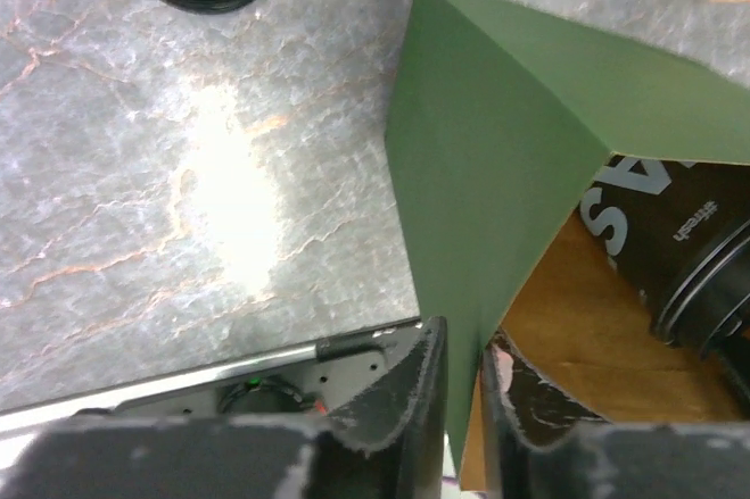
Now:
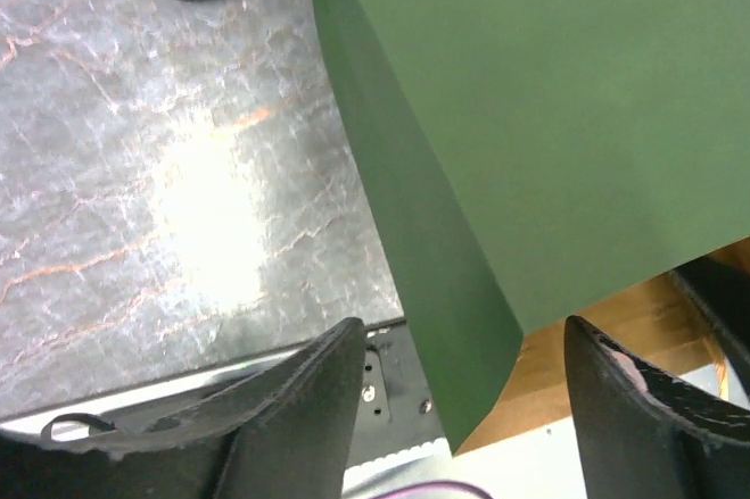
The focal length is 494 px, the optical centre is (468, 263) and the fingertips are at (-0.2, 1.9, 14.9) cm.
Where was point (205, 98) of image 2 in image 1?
[219, 106]
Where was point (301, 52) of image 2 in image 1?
[312, 62]
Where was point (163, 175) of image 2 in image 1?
[178, 181]
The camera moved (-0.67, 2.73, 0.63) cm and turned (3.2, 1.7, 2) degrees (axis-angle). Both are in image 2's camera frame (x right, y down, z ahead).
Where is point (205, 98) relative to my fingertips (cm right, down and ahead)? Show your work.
Same point in image 1: (219, 106)
Lens distortion: small
Corrected for the turn = (219, 106) rotated by (-3.2, -1.7, -2) degrees = (200, 143)
Parallax in y = 143 - 98 = 45 px
Pixels from centre = 143 - 263 = -120 px
Depth = (focal length × move down - pixels from centre × move ahead) / parallax = (494 × 2.73 - (-120) × 0.63) / 45 = (1348.62 - (-75.6)) / 45 = 1424.22 / 45 = 31.6 cm
Right of the camera ≈ -17.0 cm
Down from the camera ≈ -10.6 cm
From the fingertips = (right, down, depth) - fingertips = (-17.0, -10.6, 31.6) - (-0.2, 1.9, 14.9) = (-16.8, -12.5, 16.7) cm
Between the fingers? no
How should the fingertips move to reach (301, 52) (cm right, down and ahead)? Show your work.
Same point in image 1: (312, 62)
Lens distortion: small
Corrected for the turn = (312, 62) rotated by (-3.2, -1.7, -2) degrees = (293, 97)
Parallax in y = 97 - 52 = 45 px
Pixels from centre = 97 - 263 = -166 px
Depth = (focal length × move down - pixels from centre × move ahead) / parallax = (494 × 2.73 - (-166) × 0.63) / 45 = (1348.62 - (-104.58)) / 45 = 1453.2 / 45 = 32.3 cm
Right of the camera ≈ -11.1 cm
Down from the camera ≈ -13.9 cm
From the fingertips = (right, down, depth) - fingertips = (-11.1, -13.9, 32.3) - (-0.2, 1.9, 14.9) = (-10.9, -15.8, 17.4) cm
Between the fingers? no
